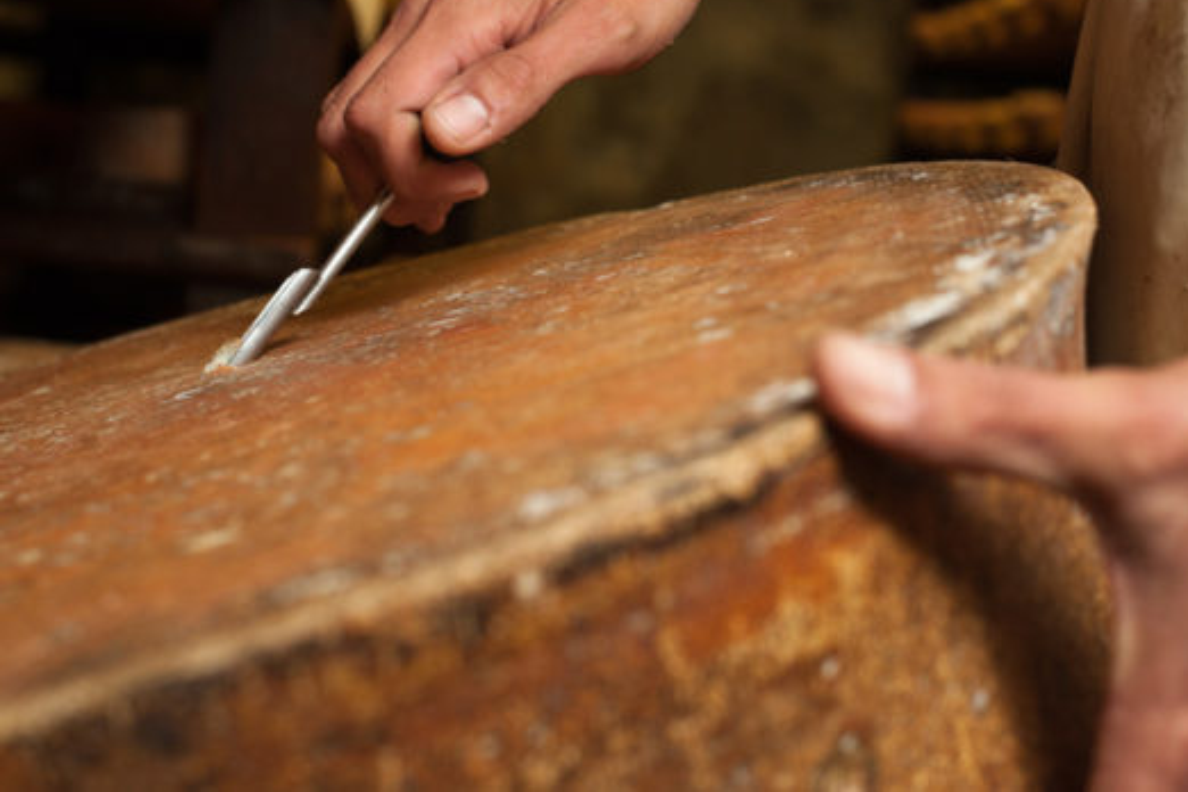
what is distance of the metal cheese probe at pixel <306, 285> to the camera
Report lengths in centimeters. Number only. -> 53.6
